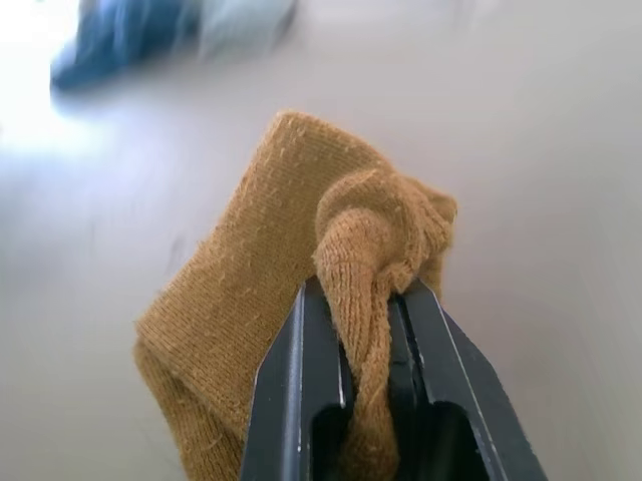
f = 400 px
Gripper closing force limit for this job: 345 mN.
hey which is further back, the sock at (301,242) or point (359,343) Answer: The sock at (301,242)
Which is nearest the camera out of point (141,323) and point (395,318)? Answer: Point (395,318)
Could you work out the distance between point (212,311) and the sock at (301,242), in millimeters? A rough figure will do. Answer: 29 millimeters
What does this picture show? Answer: A dark gripper is pinching a mustard-yellow knitted fabric item, possibly a sock, above a pale surface, with blurry blue fabric in the background.
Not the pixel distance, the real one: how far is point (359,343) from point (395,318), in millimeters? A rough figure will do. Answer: 10 millimeters
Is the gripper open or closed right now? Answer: Closed on some fabric.
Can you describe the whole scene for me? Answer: Two dark gripper fingers come in from the bottom of the view and hold a bunched part of a mustard-yellow knitted item. The rest of the fabric lies folded over a pale, plain surface. Out of focus near the top left are a blue item and a paler one that look like fabric, beside a bright patch of light.
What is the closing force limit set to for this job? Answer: 345 mN
